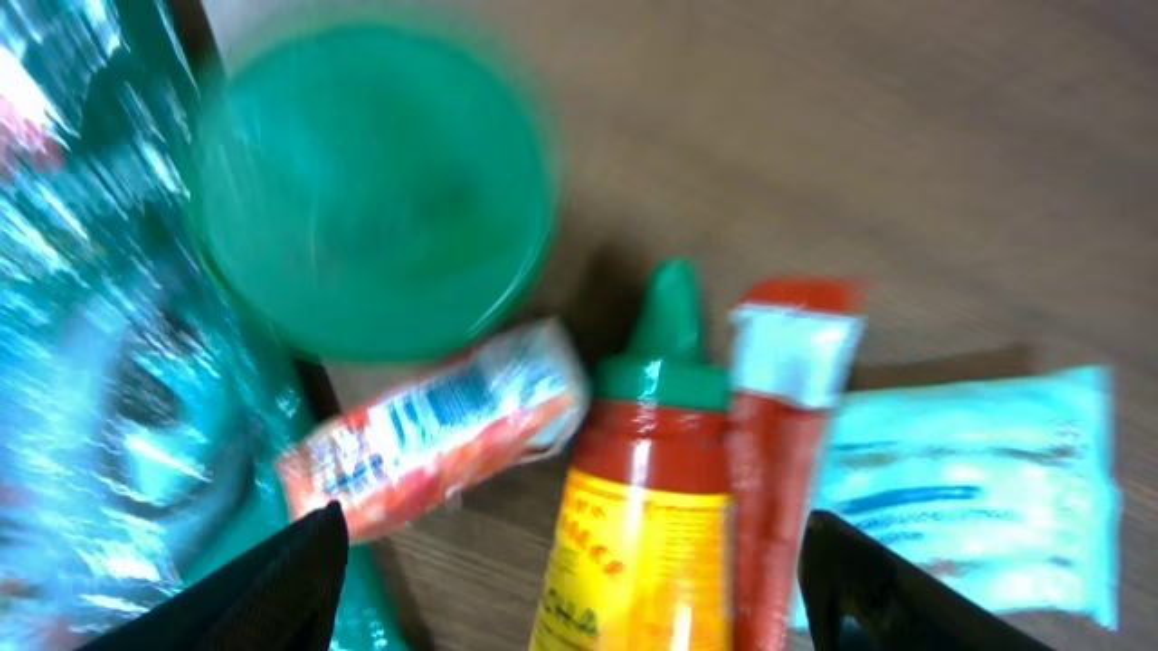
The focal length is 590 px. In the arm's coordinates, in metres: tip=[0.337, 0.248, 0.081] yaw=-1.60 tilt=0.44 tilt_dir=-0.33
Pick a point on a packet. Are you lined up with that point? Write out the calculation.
Packet: at (484, 416)
Spot straight below the gripper: (546, 465)
Gap right in the image ≈ -0.015 m
Gap up in the image ≈ 0.013 m
Image right, in the arm's axes = (cos(yaw), sin(yaw)) = (cos(-1.60), sin(-1.60)) = (-0.029, -1.000)
Image up, in the arm's axes = (-sin(yaw), cos(yaw)) = (1.000, -0.029)
Move = gap right × image right + gap up × image up = -0.015 × (-0.029, -1.000) + 0.013 × (1.000, -0.029) = (0.013, 0.015) m
Goal = tip + move = (0.337, 0.248) + (0.013, 0.015) = (0.350, 0.263) m
Length of the move = √(0.013² + 0.015²) = 0.01985 m
Lined up (within 0.02 m)? 0.01985 < 0.02, so yes
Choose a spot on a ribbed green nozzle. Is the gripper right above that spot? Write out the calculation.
Ribbed green nozzle: at (661, 373)
Spot straight below the gripper: (546, 465)
Gap right in the image ≈ 0.030 m
Gap up in the image ≈ 0.021 m
Image right, in the arm's axes = (cos(yaw), sin(yaw)) = (cos(-1.60), sin(-1.60)) = (-0.029, -1.000)
Image up, in the arm's axes = (-sin(yaw), cos(yaw)) = (1.000, -0.029)
Move = gap right × image right + gap up × image up = 0.030 × (-0.029, -1.000) + 0.021 × (1.000, -0.029) = (0.020, -0.031) m
Goal = tip + move = (0.337, 0.248) + (0.020, -0.031) = (0.357, 0.217) m
Length of the move = √(0.020² + (-0.031)²) = 0.037 m
Lined up (within 0.02 m)? 0.037 ≥ 0.02, so no
